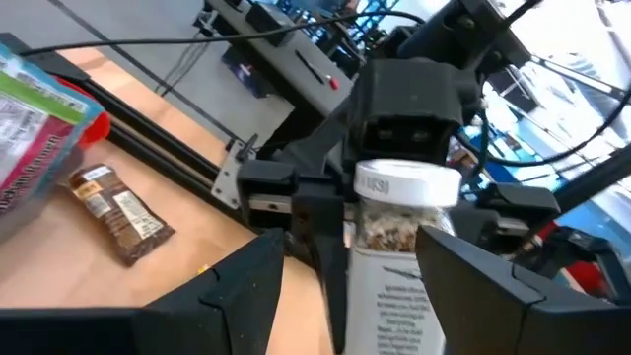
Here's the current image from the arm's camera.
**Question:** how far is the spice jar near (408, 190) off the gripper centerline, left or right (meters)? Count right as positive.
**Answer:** +0.024

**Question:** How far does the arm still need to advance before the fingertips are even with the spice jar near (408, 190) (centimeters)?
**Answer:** 1.6

